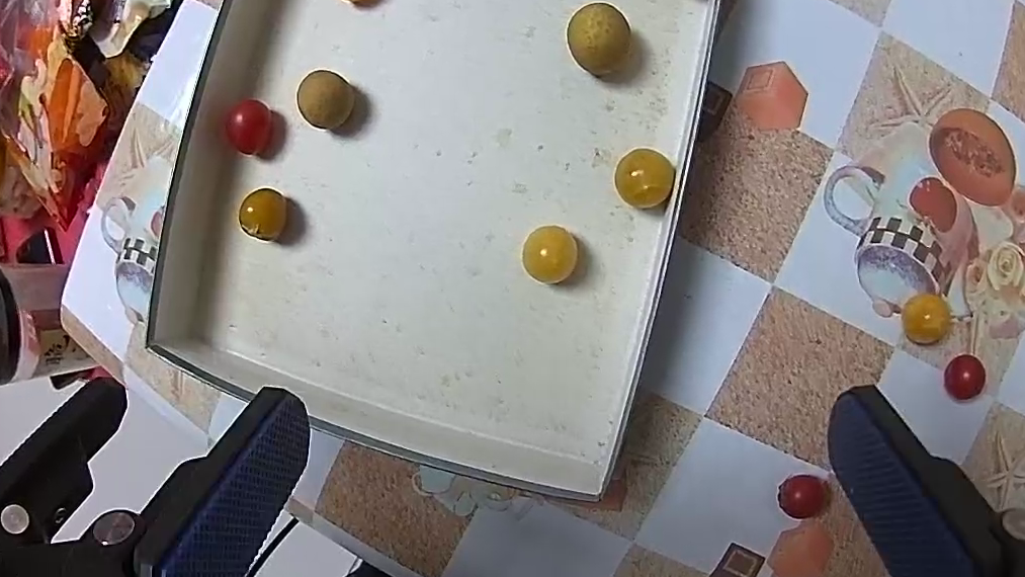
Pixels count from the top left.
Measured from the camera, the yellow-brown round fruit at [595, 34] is 9.1 in away.
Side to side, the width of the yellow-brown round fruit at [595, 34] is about 1.0 in.
